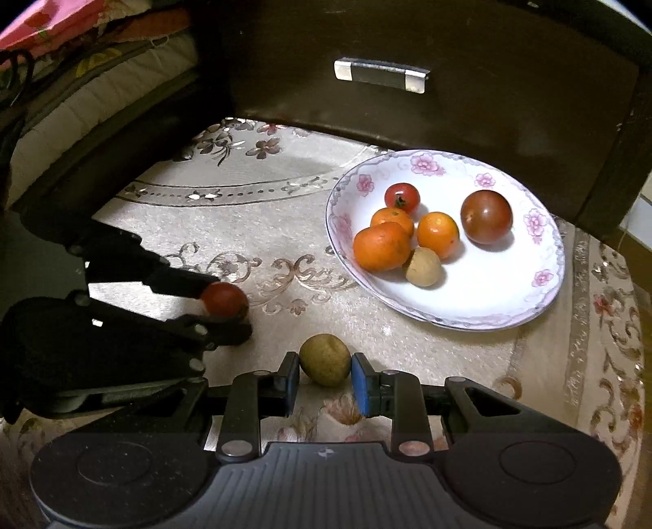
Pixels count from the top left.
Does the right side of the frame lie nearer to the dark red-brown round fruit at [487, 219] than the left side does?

Yes.

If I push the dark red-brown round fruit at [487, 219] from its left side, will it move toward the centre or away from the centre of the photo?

Away from the centre.

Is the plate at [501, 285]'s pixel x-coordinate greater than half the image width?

Yes.

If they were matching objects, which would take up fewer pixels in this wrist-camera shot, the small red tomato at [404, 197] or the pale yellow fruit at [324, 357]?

The small red tomato.

